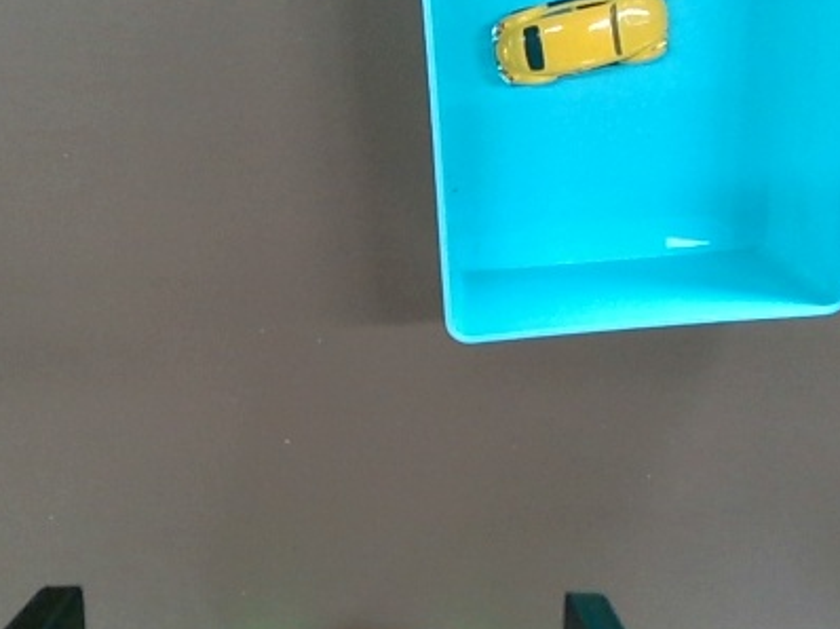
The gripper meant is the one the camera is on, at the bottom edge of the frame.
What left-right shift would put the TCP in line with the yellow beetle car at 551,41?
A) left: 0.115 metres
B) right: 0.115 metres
B
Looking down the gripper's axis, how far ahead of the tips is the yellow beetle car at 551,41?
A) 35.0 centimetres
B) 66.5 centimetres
A
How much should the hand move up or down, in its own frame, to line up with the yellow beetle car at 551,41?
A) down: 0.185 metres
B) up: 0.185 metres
B
